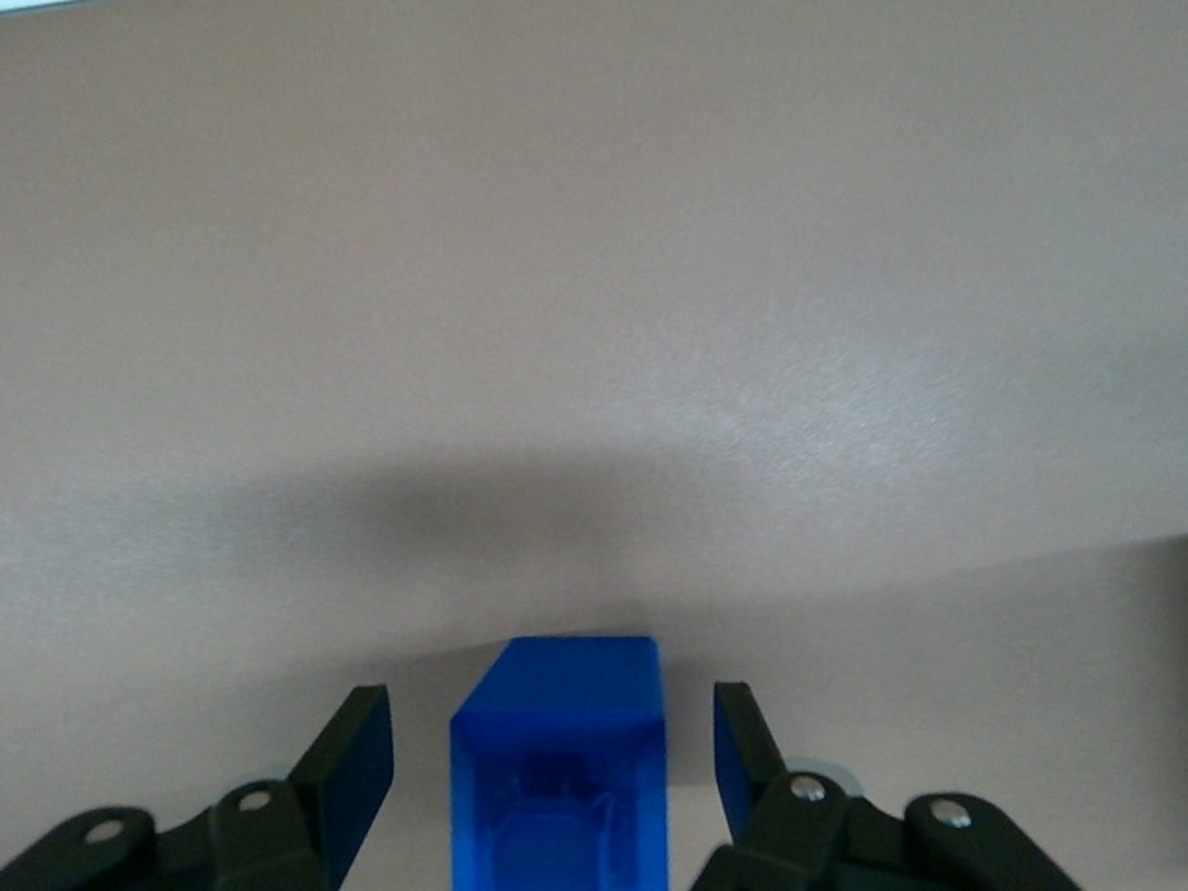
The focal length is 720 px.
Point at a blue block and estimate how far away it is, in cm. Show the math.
Location: (559, 769)
Edges: (451, 763), (665, 763)
Size in pixels = 665 − 451 = 214 px
True size ≈ 4.4 cm
Depth = focal length × true size / size in pixels = 720 × 4.4 / 214 = 14.8 cm
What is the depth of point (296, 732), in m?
0.217
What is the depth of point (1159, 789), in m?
0.203
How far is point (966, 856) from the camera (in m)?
0.085
